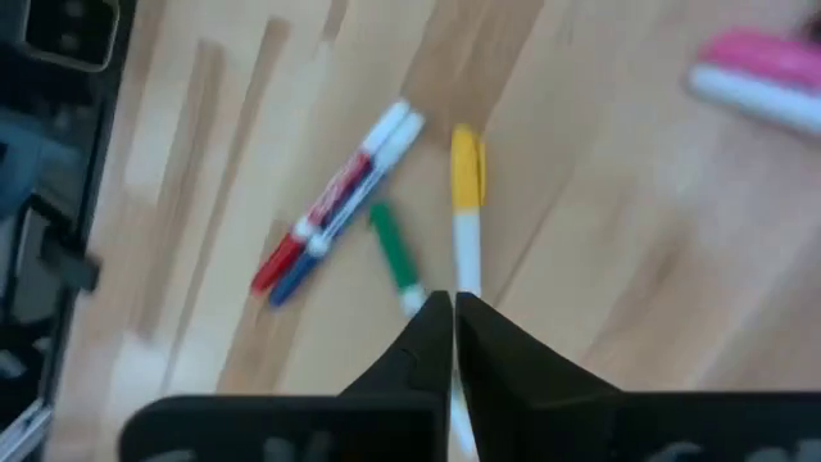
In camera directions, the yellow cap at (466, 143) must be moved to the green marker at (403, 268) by 28 millimetres to the left, 58 millimetres down and 20 millimetres forward.
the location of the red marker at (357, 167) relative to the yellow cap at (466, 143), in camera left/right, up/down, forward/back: 51 millimetres to the left, 8 millimetres down and 20 millimetres forward
